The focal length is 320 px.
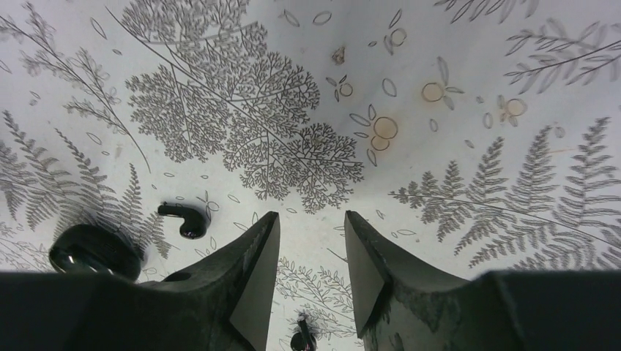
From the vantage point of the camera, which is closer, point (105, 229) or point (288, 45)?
point (288, 45)

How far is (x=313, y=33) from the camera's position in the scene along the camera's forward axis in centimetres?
12.6

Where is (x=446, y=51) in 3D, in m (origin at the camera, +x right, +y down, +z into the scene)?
(0.051, -0.050, 0.122)

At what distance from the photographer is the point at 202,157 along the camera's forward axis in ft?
0.54

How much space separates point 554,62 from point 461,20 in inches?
1.53

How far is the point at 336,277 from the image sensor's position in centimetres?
19.5

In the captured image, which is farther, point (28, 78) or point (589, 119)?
point (28, 78)

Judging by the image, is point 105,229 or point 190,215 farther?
point 105,229

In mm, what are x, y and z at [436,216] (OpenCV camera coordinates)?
(62, 19, 161)

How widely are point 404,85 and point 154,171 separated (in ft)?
0.45

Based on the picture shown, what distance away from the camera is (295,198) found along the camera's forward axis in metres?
0.17

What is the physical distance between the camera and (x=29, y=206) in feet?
0.68

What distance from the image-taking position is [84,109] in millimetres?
162

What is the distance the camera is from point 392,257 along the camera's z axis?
3.48 inches

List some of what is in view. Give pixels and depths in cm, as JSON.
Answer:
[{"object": "case", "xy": [94, 251], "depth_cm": 19.2}]

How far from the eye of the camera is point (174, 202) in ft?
0.61

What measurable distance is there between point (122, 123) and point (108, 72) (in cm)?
2.6

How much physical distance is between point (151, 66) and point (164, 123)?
2.8 cm
